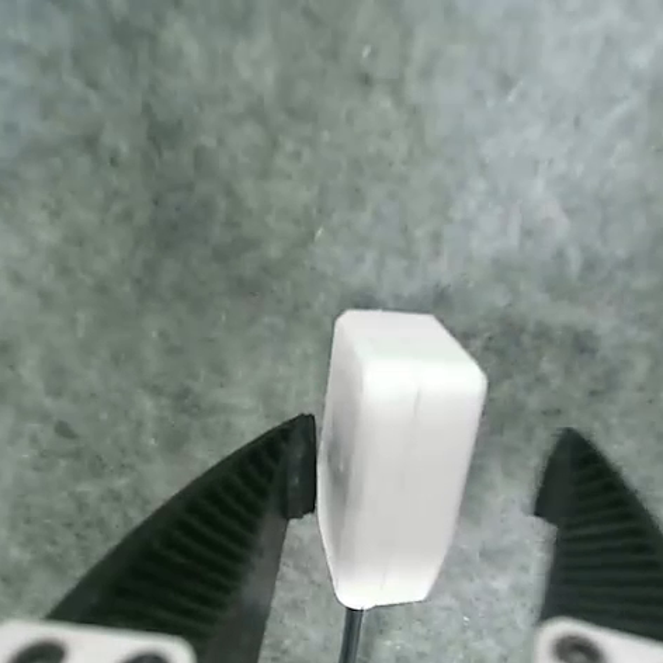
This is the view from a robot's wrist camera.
Input: What would a ruler say the white socket block at (396, 450) is, lengthwise?
(a) 2.3in (b) 1.4in
Output: a
